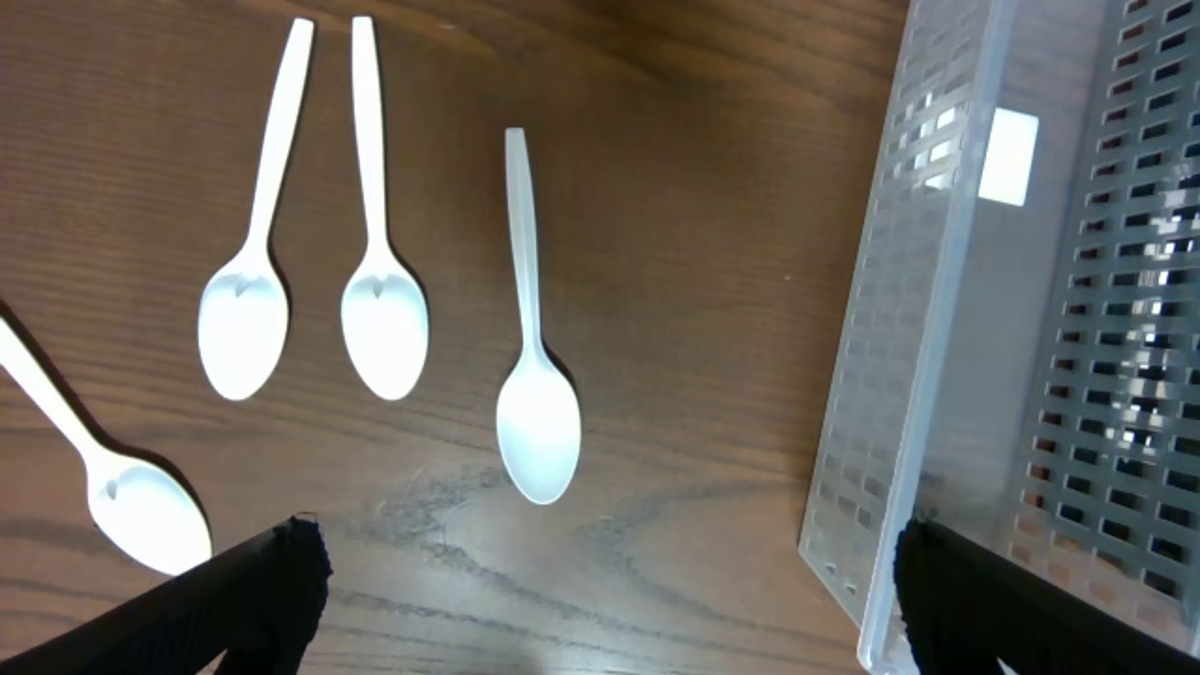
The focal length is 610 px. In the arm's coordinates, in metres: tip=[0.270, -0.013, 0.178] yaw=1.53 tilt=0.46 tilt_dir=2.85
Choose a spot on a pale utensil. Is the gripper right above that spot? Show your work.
Pale utensil: pixel (539, 432)
Spot straight below the gripper: (555, 406)
Error right in the image ≈ -0.008 m
Error up in the image ≈ -0.011 m
Image right, in the arm's axes = (cos(yaw), sin(yaw)) = (cos(1.53), sin(1.53)) = (0.041, 0.999)
Image up, in the arm's axes = (-sin(yaw), cos(yaw)) = (-0.999, 0.041)
Move = error right * image right + error up * image up = -0.008 * (0.041, 0.999) + (-0.011) * (-0.999, 0.041) = (0.011, -0.008) m
Target = tip + move = (0.270, -0.013) + (0.011, -0.008) = (0.281, -0.021) m
Distance to move = sqrt(0.011^2 + (-0.008)^2) = 0.014 m
Lined up (within 0.02 m)? 0.014 < 0.02, so yes
